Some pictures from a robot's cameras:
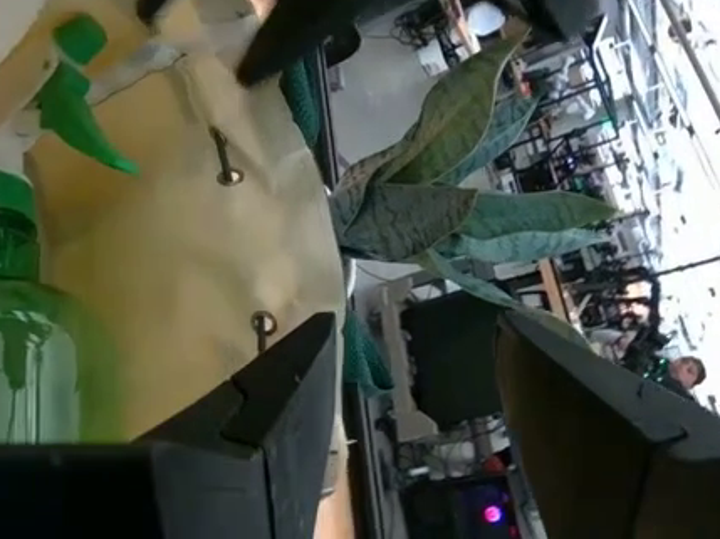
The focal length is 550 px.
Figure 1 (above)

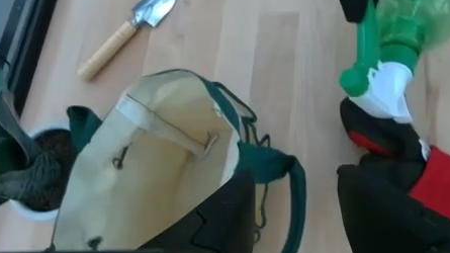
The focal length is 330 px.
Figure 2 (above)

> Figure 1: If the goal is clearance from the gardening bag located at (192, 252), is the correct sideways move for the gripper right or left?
right
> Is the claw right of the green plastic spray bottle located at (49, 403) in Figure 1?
yes
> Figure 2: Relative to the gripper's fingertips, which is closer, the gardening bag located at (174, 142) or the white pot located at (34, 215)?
the gardening bag
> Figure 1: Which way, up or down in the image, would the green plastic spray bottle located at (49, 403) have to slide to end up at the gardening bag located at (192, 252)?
up
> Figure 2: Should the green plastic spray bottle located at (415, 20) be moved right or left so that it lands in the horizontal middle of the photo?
left
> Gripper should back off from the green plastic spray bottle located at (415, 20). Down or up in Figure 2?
down
